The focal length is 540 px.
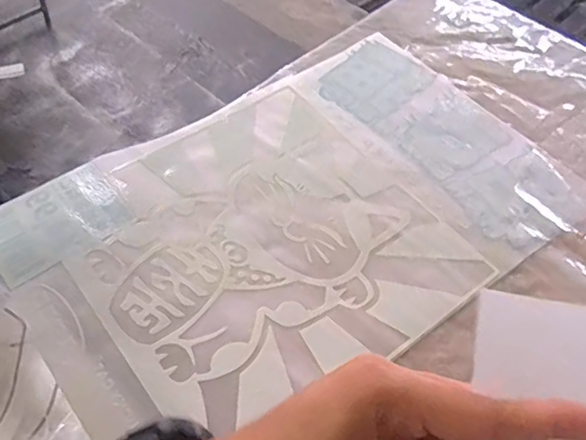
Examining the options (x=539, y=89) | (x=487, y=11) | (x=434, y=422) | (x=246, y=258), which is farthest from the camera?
(x=487, y=11)

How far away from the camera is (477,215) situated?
1.394 feet

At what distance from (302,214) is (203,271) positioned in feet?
0.292

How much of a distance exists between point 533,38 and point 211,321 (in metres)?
0.467

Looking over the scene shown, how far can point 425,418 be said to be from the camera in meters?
0.191

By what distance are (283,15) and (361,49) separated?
1.629 m

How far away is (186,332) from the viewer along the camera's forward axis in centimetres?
33.7

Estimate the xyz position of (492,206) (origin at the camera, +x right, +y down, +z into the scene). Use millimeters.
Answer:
(156, -10, 432)

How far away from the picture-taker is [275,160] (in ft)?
1.420

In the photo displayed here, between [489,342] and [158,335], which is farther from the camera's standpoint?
[158,335]

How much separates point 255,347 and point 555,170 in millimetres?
299

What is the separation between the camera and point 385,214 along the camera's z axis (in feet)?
1.359

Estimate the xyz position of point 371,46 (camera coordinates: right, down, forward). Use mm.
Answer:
(76, -170, 542)

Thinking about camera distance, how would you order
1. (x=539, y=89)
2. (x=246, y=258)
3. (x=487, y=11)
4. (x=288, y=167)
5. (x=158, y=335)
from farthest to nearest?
(x=487, y=11)
(x=539, y=89)
(x=288, y=167)
(x=246, y=258)
(x=158, y=335)

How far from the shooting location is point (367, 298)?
1.211 feet

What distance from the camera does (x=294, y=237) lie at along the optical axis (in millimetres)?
394

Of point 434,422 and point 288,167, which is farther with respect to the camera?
point 288,167

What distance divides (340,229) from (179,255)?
12.0cm

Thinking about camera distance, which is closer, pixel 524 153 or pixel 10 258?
pixel 10 258

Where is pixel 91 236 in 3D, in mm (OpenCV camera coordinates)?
(-145, 12, 377)

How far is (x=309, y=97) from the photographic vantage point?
491mm

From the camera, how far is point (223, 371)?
0.325 metres

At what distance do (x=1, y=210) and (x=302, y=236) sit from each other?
8.80 inches
